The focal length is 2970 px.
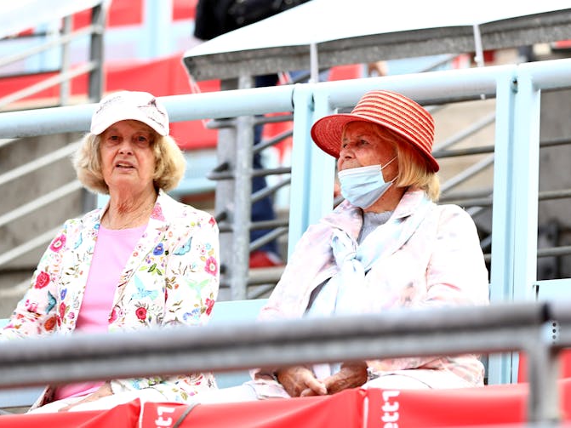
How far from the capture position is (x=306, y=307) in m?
8.27

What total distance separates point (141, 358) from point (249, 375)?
508cm

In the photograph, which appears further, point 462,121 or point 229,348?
point 462,121

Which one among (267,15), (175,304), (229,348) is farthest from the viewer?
(267,15)

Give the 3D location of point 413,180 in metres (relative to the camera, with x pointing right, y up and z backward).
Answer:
(0.36, 0.09, -8.41)

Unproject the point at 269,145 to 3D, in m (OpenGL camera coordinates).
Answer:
(-0.07, 0.29, -12.70)

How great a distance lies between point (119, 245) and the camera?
8.88 m

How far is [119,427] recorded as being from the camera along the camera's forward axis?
286 inches

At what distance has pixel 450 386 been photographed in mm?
7503

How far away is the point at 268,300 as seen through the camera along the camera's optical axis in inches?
338

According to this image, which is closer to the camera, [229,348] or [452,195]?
[229,348]

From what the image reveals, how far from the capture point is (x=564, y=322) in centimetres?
377

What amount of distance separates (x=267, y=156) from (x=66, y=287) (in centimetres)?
768

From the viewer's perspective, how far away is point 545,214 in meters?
14.1

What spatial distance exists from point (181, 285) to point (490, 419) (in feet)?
6.29

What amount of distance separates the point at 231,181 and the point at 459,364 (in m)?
4.80

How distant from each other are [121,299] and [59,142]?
749 cm

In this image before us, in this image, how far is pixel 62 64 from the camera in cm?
1524

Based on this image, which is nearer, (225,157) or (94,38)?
(225,157)

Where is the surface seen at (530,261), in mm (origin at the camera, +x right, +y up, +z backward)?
(700, -136, -8483)

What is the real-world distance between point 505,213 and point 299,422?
1.82 meters

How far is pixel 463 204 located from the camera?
446 inches

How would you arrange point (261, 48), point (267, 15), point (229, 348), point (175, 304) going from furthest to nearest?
1. point (267, 15)
2. point (261, 48)
3. point (175, 304)
4. point (229, 348)
